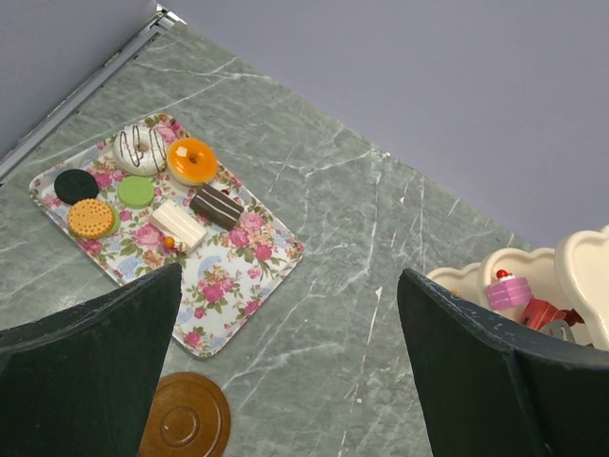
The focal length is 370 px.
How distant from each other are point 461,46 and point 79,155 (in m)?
0.547

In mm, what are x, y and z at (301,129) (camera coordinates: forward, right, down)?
(657, -4, -179)

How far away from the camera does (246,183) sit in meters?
0.566

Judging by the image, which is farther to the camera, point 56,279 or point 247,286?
point 247,286

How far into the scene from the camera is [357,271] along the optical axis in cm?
58.2

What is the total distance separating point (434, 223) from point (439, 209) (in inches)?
1.52

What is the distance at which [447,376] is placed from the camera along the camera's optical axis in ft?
0.317

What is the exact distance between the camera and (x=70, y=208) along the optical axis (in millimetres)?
427

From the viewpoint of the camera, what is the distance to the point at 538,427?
6.2 cm

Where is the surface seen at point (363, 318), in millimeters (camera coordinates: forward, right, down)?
(554, 90, 130)

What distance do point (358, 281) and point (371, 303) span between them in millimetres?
39

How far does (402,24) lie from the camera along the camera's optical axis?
54.5 centimetres

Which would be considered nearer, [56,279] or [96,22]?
[56,279]

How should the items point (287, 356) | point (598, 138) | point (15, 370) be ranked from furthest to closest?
point (598, 138)
point (287, 356)
point (15, 370)

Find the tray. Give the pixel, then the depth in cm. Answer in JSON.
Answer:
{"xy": [237, 286], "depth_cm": 49.1}

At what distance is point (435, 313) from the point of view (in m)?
0.105

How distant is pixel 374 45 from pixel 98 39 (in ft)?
1.372

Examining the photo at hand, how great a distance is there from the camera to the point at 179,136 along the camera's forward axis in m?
0.545
